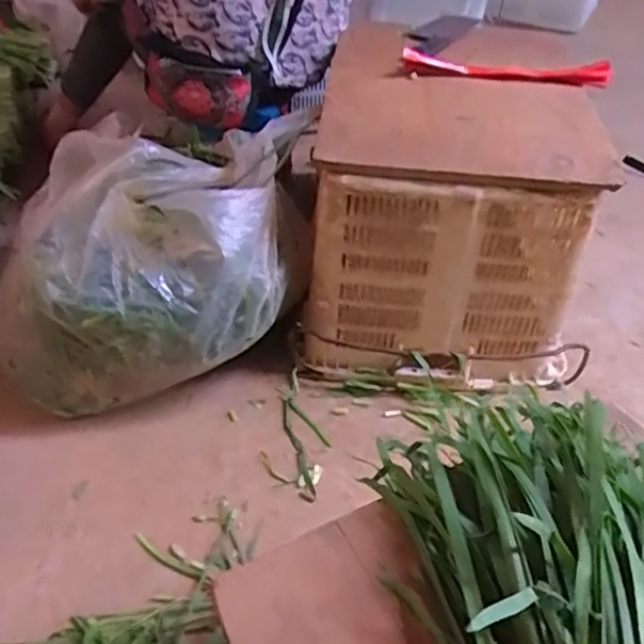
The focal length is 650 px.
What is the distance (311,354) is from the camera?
1150 mm

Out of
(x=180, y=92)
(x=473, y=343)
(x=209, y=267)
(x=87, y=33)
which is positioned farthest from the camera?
(x=87, y=33)

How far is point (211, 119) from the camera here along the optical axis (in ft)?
4.130

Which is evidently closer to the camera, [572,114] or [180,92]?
[572,114]

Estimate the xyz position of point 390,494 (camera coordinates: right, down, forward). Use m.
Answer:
(0.058, 0.146, 0.552)

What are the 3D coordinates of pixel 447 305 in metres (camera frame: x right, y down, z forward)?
(0.200, -0.026, 1.040)

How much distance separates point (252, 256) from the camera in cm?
98.0

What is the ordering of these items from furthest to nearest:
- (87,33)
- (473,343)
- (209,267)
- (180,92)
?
(87,33) → (180,92) → (473,343) → (209,267)

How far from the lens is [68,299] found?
0.848 m

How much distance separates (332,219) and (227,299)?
0.660 feet

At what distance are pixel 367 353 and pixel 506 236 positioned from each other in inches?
12.16

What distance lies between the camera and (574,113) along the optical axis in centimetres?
101.4

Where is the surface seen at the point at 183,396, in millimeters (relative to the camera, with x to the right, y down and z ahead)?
(-235, 126, 1112)

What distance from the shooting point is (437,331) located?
106.8 centimetres

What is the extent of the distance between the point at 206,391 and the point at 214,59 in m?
0.611

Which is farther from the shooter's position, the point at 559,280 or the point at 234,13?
the point at 234,13

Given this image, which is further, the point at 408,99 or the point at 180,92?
the point at 180,92

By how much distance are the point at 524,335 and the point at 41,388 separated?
77.7 cm

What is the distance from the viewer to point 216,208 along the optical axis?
97.9 centimetres

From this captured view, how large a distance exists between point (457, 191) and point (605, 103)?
1109 millimetres

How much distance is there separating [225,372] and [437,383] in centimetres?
37.2

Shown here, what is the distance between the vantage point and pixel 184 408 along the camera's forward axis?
1.090m

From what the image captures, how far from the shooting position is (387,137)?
1002 mm
